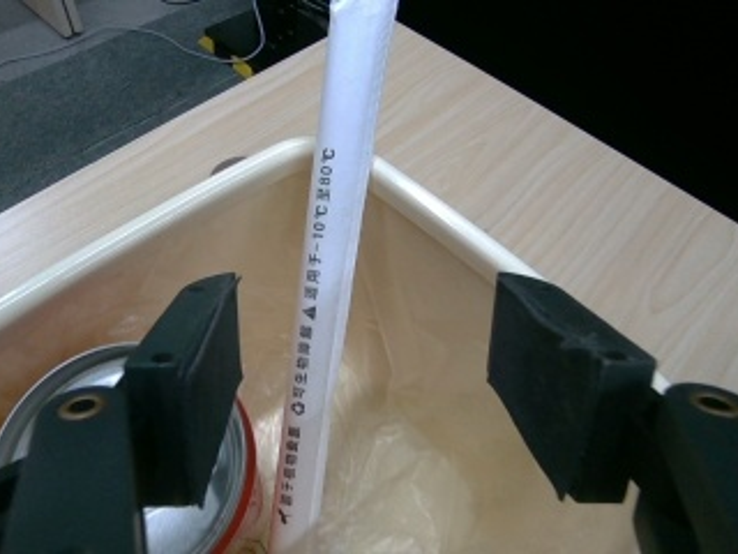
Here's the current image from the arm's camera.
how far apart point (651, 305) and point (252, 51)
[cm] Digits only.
133.4
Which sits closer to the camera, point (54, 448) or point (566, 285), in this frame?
point (54, 448)
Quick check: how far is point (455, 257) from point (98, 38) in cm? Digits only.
160.3
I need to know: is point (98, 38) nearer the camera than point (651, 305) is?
no
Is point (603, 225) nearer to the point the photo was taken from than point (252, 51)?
yes
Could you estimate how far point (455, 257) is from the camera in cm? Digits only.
16.7
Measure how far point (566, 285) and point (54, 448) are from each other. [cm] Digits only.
33.6
